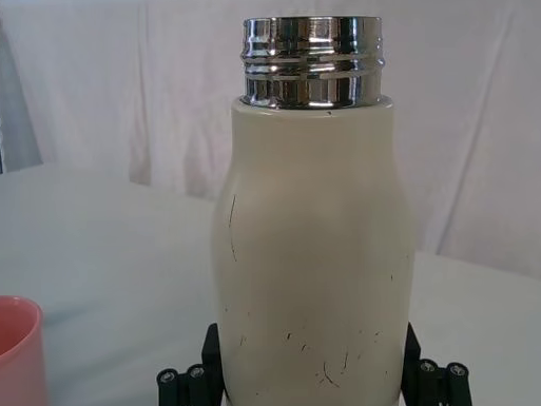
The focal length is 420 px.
depth of the thermos at pixel (314,257)
Roughly 11.6 cm
Along the viewing direction, how far away is point (53,349)?
Roughly 32.9 cm
Is point (118,252) out past 20 cm from the camera?
Yes
In this picture, how far from the camera is point (80,54)?
Roughly 76.7 cm
Estimate the distance between the camera and point (211,58).
Roughly 63.2 cm
What's the distance from my viewpoint to point (471,235)?
Roughly 49.8 cm
What is the true 3D distance from point (392,98) to point (471,235)?
Roughly 19.5 cm
